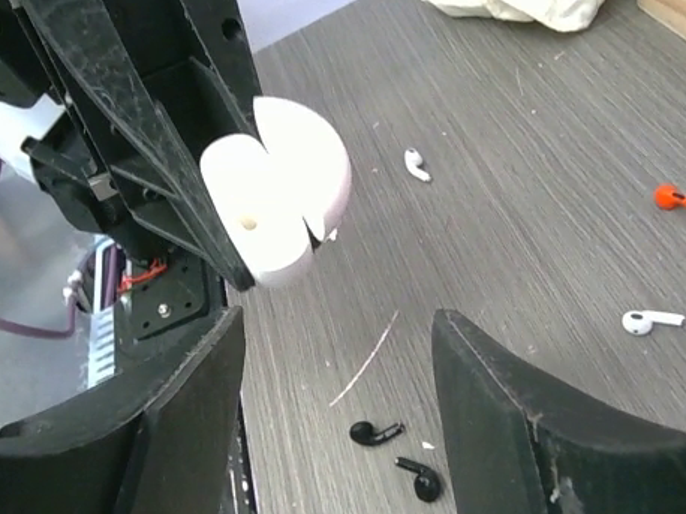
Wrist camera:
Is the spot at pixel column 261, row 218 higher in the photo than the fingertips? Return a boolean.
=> True.
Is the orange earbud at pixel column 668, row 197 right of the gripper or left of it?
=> Right.
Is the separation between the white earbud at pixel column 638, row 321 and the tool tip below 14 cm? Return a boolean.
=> False
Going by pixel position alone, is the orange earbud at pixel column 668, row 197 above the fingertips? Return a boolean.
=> True.
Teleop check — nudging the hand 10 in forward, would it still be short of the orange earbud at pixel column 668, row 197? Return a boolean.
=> False
